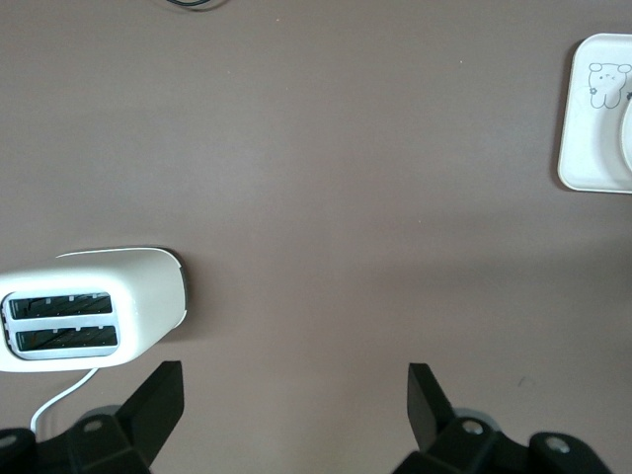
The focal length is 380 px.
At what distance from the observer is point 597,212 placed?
58.2 centimetres

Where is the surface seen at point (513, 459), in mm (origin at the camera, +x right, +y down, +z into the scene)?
(51, 57, 100)

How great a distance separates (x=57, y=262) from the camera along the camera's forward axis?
21.60 inches

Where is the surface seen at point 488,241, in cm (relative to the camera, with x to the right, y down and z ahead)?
(26.3, 0.0, 59.4)

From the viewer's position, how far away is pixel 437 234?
59.5 centimetres

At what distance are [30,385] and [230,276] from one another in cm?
40.1

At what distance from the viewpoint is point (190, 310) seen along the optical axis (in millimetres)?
623

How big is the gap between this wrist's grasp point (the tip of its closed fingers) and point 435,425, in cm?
6.7

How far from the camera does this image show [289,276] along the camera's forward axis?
611mm

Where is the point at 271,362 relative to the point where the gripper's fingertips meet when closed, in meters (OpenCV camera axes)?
(-0.069, 0.138, 0.466)

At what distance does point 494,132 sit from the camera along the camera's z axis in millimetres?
573

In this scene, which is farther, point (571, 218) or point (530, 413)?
point (530, 413)

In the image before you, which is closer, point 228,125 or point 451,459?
point 451,459

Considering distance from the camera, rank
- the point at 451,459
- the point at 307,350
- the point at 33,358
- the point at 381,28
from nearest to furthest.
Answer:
the point at 451,459
the point at 33,358
the point at 381,28
the point at 307,350

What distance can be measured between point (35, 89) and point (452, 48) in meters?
0.64

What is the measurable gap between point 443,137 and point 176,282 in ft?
1.52

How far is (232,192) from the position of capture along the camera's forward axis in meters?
0.60

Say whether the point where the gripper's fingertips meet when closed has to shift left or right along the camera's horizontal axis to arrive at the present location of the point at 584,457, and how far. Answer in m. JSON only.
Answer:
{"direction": "right", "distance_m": 0.075}

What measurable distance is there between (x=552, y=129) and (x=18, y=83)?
2.678 ft

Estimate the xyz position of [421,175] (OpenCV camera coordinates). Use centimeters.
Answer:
(15.6, -10.1, 58.4)

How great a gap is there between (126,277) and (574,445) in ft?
1.58

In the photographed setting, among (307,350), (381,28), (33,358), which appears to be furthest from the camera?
(307,350)

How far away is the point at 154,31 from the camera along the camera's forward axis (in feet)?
1.87

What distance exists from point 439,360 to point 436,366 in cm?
1.1

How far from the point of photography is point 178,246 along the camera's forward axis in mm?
610

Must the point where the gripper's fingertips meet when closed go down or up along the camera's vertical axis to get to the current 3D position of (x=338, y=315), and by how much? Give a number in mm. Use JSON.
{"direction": "down", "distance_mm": 57}

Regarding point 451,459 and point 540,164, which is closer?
point 451,459
